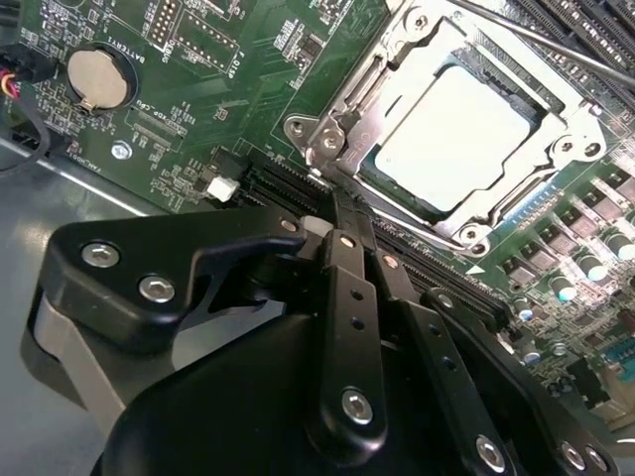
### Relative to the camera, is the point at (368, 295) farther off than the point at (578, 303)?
nope

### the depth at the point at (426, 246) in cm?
17.2 centimeters

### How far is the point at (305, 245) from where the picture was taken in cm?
11.7 centimeters

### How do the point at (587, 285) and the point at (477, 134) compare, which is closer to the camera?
the point at (477, 134)

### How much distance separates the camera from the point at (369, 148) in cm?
14.0 centimeters

